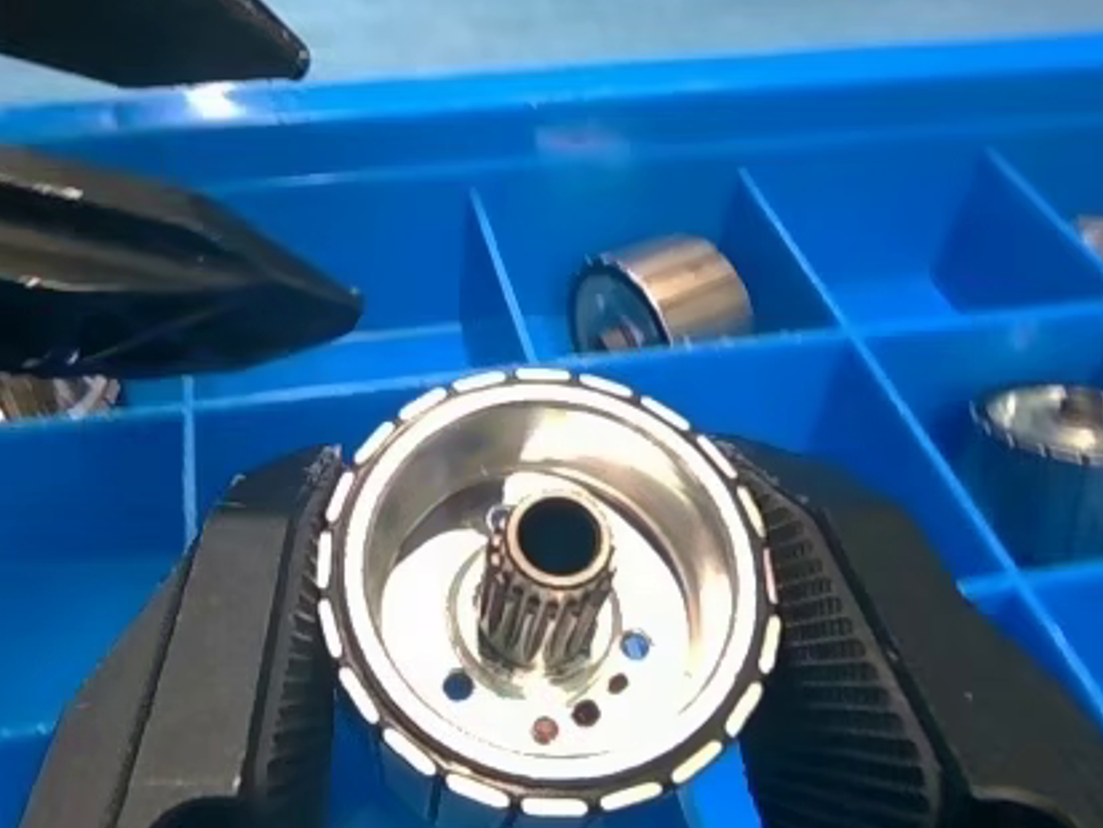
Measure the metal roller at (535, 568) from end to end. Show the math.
True size ≈ 3.6 cm
Edges: (455, 383), (638, 802)
Size in pixels = √((638 − 455)² + (802 − 383)²) = 457 px
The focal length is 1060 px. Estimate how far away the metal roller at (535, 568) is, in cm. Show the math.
Depth = focal length × true size ÷ size in pixels = 1060 × 3.6 ÷ 457 = 8.4 cm
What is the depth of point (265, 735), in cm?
6.3
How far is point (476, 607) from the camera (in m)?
0.084
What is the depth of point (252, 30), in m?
0.181
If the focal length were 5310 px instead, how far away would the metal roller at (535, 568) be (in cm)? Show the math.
Depth = focal length × true size ÷ size in pixels = 5310 × 3.6 ÷ 457 = 41.8 cm
